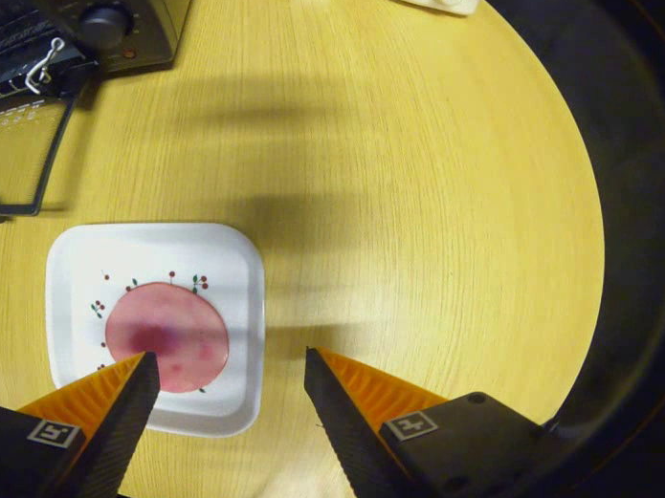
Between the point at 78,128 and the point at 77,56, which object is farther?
the point at 78,128

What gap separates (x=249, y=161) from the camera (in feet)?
0.648

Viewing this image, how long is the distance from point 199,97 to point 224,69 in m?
0.036

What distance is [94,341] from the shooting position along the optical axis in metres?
0.175

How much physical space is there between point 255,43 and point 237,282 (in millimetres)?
220

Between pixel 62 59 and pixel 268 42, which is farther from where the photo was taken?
pixel 268 42

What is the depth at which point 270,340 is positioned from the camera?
197 millimetres

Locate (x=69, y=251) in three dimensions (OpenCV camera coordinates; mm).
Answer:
(-189, 6, 170)

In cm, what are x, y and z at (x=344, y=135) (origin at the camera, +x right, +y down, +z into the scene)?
(1.3, -8.9, 20.5)

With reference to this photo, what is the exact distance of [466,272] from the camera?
0.699ft

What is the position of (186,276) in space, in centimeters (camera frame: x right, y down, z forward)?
(-9.4, 2.2, 18.8)

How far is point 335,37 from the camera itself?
21.2 cm

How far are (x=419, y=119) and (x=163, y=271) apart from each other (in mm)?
223

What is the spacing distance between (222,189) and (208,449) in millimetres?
235

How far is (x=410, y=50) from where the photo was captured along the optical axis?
0.219 meters

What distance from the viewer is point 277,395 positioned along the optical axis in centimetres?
19.7

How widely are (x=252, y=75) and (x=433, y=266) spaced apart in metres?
0.206

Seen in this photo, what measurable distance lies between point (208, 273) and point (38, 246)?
157 mm

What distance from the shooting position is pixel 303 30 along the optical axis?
209 millimetres

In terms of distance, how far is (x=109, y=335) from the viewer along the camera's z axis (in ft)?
0.569

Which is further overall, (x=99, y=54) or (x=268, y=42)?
(x=268, y=42)
